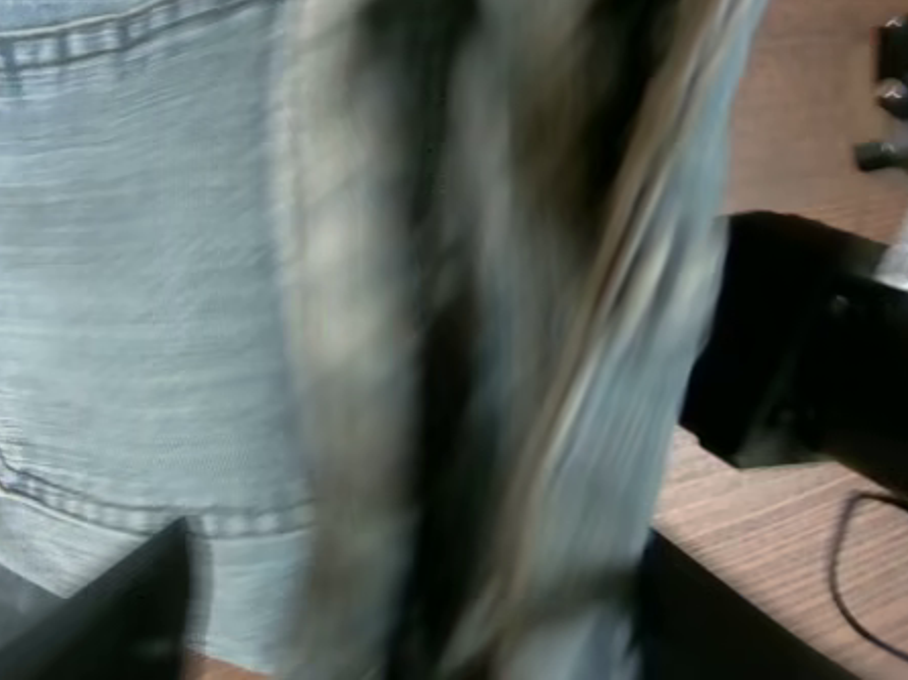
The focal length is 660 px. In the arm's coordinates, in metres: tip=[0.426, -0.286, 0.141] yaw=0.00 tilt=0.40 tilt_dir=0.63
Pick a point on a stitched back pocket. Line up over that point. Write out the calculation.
Stitched back pocket: at (94, 251)
Going straight down, the gripper lands at: (283, 331)
Error right in the image ≈ -0.055 m
Error up in the image ≈ 0.027 m
Image right, in the arm's axes = (cos(yaw), sin(yaw)) = (cos(0.00), sin(0.00)) = (1.000, 0.000)
Image up, in the arm's axes = (-sin(yaw), cos(yaw)) = (0.000, 1.000)
Move = error right × image right + error up × image up = -0.055 × (1.000, 0.000) + 0.027 × (0.000, 1.000) = (-0.055, 0.027) m
Goal = tip + move = (0.426, -0.286) + (-0.055, 0.027) = (0.371, -0.259) m
Distance to move = √((-0.055)² + 0.027²) = 0.061 m
Lined up before the move (within 0.02 m)? 0.061 ≥ 0.02, so no
